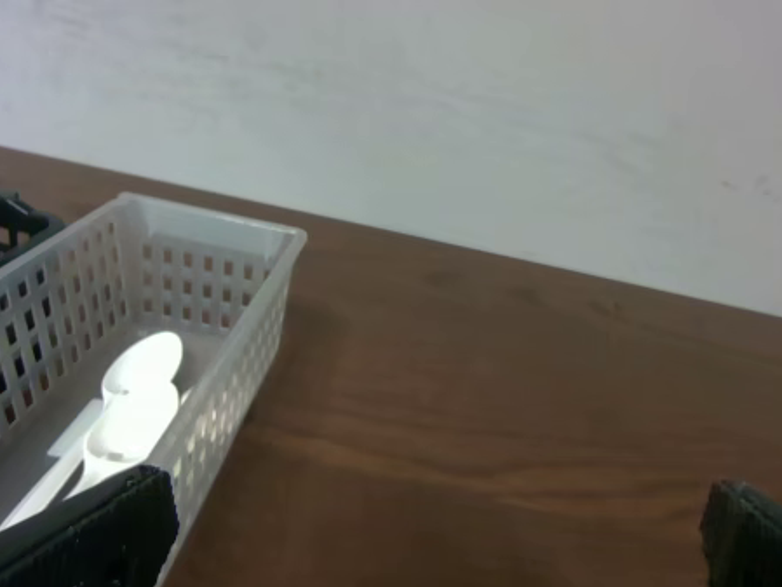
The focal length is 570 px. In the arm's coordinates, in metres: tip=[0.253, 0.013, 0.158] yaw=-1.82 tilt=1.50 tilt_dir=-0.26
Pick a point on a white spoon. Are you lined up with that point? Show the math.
White spoon: pixel (138, 415)
Going straight down, the gripper lands: below the image
Gap right in the image ≈ -0.144 m
Gap up in the image ≈ 0.176 m
Image right, in the arm's axes = (cos(yaw), sin(yaw)) = (cos(-1.82), sin(-1.82)) = (-0.247, -0.969)
Image up, in the arm's axes = (-sin(yaw), cos(yaw)) = (0.969, -0.247)
Move = gap right · image right + gap up · image up = -0.144 · (-0.247, -0.969) + 0.176 · (0.969, -0.247) = (0.206, 0.096) m
Goal = tip + move = (0.253, 0.013) + (0.206, 0.096) = (0.459, 0.109) m
Distance to move = √(0.206² + 0.096²) = 0.227 m
Lined up (within 0.02 m)? 0.227 ≥ 0.02, so no
